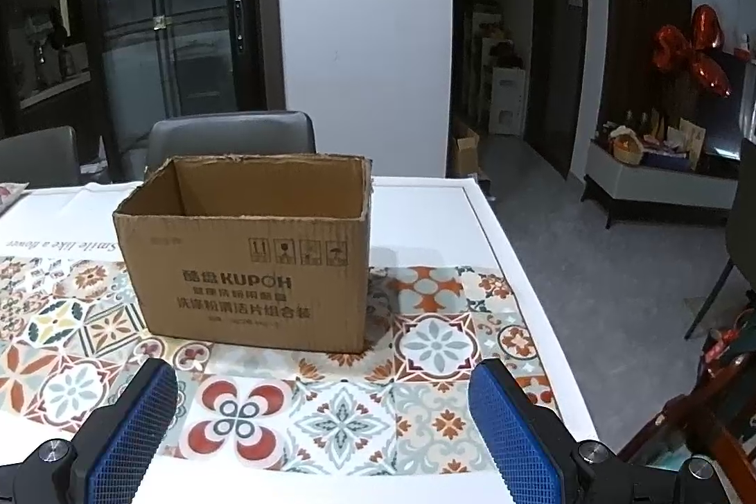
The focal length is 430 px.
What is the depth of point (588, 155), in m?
2.14
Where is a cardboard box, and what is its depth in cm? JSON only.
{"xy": [253, 251], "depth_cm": 35.2}
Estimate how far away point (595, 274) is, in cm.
164.7
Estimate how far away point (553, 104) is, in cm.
271.7
